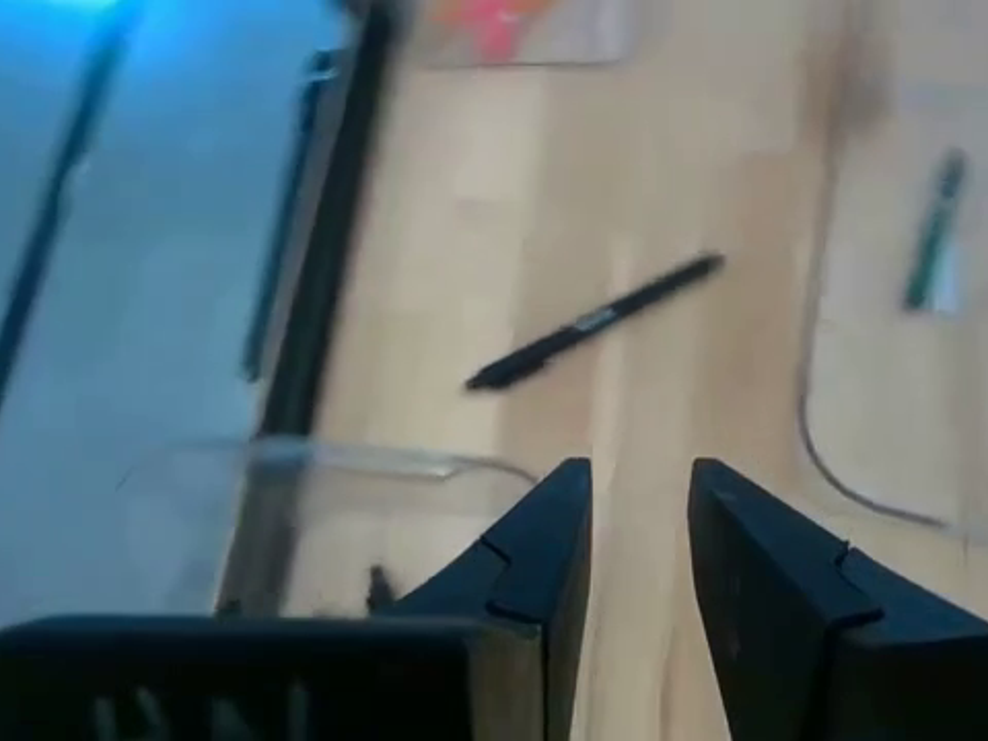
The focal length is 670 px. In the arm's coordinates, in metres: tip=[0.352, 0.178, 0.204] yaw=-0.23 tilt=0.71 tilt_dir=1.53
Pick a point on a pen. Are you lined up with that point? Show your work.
Pen: pixel (597, 326)
Spot straight below the gripper: (680, 574)
Gap right in the image ≈ -0.036 m
Gap up in the image ≈ 0.123 m
Image right, in the arm's axes = (cos(yaw), sin(yaw)) = (cos(-0.23), sin(-0.23)) = (0.974, -0.228)
Image up, in the arm's axes = (-sin(yaw), cos(yaw)) = (0.228, 0.974)
Move = gap right × image right + gap up × image up = -0.036 × (0.974, -0.228) + 0.123 × (0.228, 0.974) = (-0.007, 0.128) m
New position = tip + move = (0.352, 0.178) + (-0.007, 0.128) = (0.345, 0.306) m
Distance to move = √((-0.007)² + 0.128²) = 0.128 m
Lined up (within 0.02 m)? 0.128 ≥ 0.02, so no
